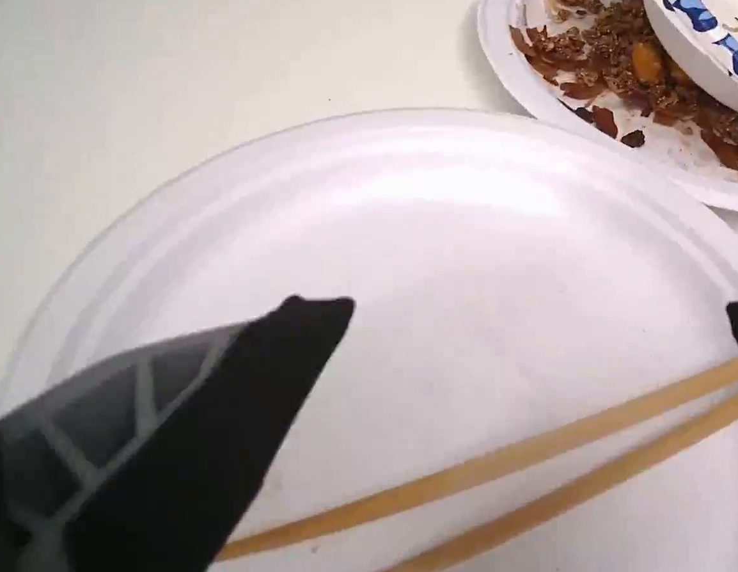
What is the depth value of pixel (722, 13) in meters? 0.30 metres
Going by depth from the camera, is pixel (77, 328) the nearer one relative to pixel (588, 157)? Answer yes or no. yes
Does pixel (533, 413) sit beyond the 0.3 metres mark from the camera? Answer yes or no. no
